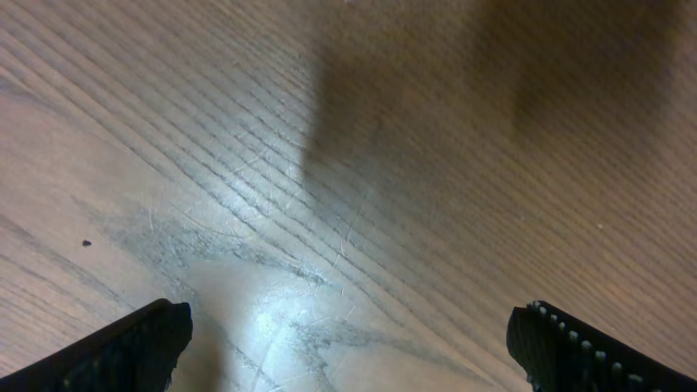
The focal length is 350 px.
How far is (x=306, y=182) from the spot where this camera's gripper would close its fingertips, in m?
0.080

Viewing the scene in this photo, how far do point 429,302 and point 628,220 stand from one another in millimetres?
100

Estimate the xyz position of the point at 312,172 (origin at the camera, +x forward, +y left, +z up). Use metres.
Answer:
(0.160, 0.018, 0.011)

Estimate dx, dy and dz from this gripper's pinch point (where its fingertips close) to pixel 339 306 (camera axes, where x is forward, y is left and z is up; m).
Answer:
(0.085, 0.005, -0.022)

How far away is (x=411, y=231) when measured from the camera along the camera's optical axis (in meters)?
0.167

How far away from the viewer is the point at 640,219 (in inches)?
6.35

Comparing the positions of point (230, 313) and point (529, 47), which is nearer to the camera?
point (529, 47)

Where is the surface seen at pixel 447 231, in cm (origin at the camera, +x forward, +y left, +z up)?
(16.6, -4.5, -1.6)

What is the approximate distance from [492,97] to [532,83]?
17mm

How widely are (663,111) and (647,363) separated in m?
0.133

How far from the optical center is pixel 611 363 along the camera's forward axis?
6.5 cm

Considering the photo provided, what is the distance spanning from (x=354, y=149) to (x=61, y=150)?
0.135 metres

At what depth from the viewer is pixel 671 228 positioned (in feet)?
0.531

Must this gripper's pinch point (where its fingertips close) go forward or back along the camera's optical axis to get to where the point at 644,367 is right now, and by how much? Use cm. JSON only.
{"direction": "back", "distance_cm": 3.4}

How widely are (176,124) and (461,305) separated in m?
0.160

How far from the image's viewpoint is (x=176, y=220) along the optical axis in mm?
169

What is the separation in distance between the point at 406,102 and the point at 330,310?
0.356 ft

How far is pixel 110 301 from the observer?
184 mm

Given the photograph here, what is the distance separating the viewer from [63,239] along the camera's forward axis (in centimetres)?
17.4

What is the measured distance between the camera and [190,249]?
0.569ft

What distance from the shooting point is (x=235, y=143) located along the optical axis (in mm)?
157

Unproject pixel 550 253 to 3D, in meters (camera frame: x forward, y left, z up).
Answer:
(0.168, -0.095, -0.027)

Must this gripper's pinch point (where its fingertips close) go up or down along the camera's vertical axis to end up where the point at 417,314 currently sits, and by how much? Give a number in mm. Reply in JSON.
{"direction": "down", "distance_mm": 26}

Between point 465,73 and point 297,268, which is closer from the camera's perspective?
point 465,73
